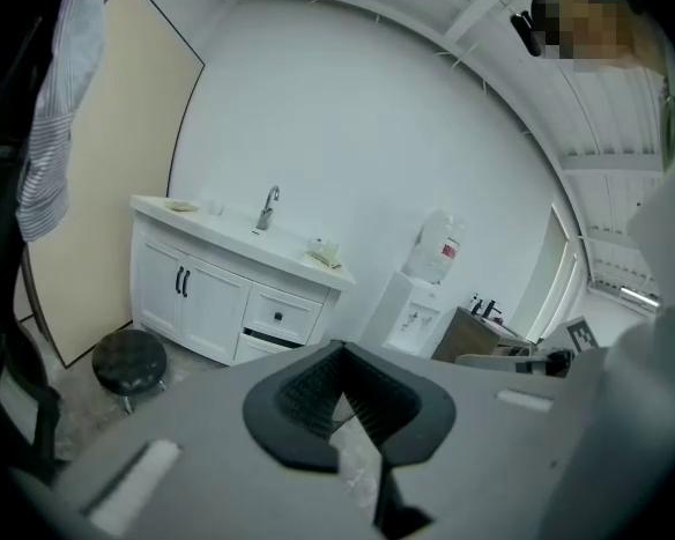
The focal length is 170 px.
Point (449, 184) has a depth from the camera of 1063 millimetres.
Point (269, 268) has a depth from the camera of 623 millimetres.
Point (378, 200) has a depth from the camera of 1041 millimetres.
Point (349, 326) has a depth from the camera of 1270 millimetres.
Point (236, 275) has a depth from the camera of 619 millimetres.
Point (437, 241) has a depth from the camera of 949 millimetres.
